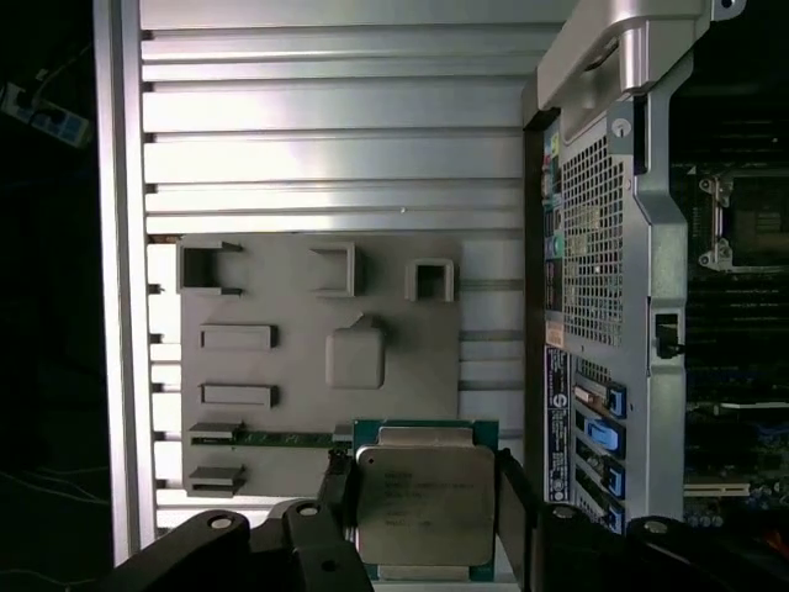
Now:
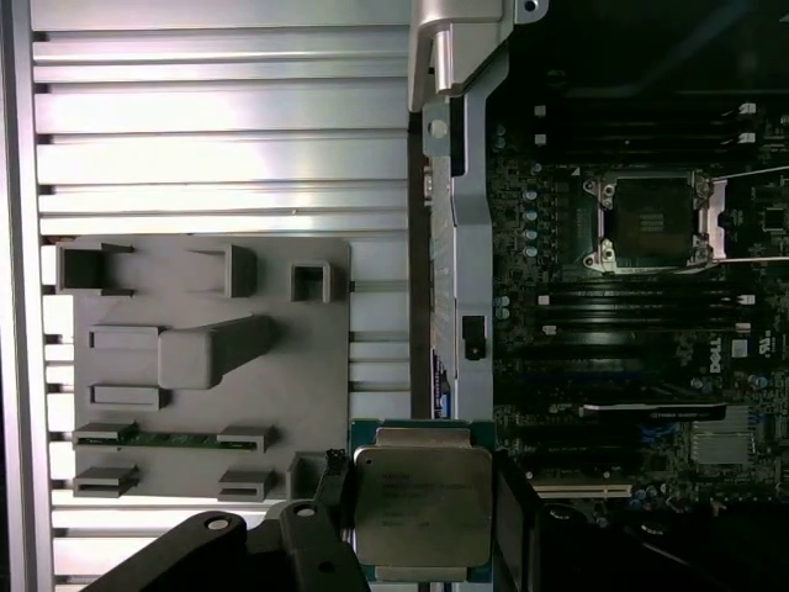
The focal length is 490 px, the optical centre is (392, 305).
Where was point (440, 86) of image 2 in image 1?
[627, 85]
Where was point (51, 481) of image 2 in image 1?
[155, 481]
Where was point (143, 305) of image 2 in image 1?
[252, 304]
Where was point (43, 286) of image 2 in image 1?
[149, 285]
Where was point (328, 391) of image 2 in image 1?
[437, 390]
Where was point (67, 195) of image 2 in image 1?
[172, 194]
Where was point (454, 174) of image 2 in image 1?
[637, 172]
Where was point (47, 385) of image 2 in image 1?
[152, 384]
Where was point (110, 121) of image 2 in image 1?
[217, 119]
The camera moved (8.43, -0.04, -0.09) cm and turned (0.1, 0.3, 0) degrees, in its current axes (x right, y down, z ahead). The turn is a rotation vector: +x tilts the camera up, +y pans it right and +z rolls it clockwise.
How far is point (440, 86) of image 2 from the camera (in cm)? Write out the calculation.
In image 1: (627, 85)
Lens distortion: small
With the camera's turn undone = (627, 85) rotated by (-0.1, -0.3, 0) degrees = (624, 87)
Parallax in x = 624 − 440 = 184 px
Pixels from centre = 624 − 392 = 232 px
Depth = (focal length × move right − pixels from centre × move ahead) ÷ parallax = (490 × 8.43 − 232 × (-0.09)) ÷ 184 = (4130.7 − (-20.88)) ÷ 184 = 4151.58 ÷ 184 = 22.6 cm
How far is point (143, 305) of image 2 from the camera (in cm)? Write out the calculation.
In image 1: (252, 304)
Lens distortion: small
With the camera's turn undone = (252, 304) rotated by (-0.1, -0.3, 0) degrees = (249, 305)
Parallax in x = 249 − 143 = 106 px
Pixels from centre = 249 − 392 = -143 px
Depth = (focal length × move right − pixels from centre × move ahead) ÷ parallax = (490 × 8.43 − (-143) × (-0.09)) ÷ 106 = (4130.7 − 12.87) ÷ 106 = 4117.83 ÷ 106 = 38.8 cm
